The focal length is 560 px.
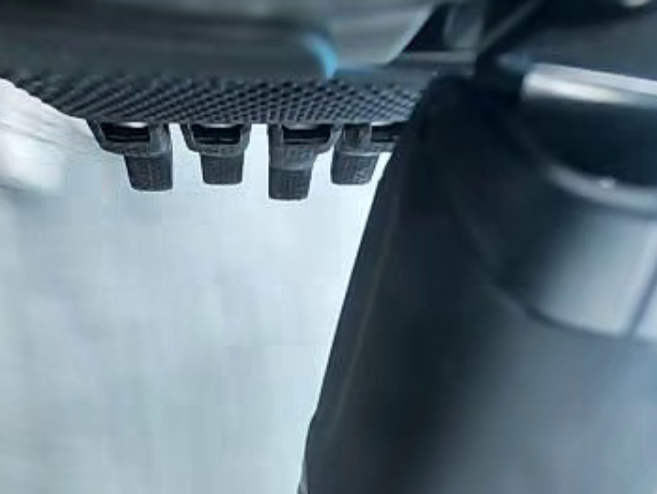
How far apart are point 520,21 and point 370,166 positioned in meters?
0.085

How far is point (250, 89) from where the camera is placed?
0.245ft

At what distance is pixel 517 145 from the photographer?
4.7cm

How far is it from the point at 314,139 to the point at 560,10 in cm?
7.8

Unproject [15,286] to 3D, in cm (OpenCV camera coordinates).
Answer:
(-41.2, 5.1, 68.7)

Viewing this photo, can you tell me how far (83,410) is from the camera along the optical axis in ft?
2.415

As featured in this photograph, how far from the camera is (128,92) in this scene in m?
0.075

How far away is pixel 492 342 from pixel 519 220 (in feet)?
0.033

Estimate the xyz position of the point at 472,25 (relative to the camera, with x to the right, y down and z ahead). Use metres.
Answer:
(0.012, -0.019, 0.052)

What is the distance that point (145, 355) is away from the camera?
86.1cm

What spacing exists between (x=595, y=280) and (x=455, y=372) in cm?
1.3

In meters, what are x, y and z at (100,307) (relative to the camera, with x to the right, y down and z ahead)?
(-0.347, 0.090, 0.808)

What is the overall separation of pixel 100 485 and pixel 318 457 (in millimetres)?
807

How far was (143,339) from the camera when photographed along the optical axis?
87.0 centimetres

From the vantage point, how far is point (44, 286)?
0.726 meters

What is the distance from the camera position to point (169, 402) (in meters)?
0.885

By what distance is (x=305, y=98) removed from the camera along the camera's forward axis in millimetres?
79

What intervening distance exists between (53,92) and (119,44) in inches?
1.23
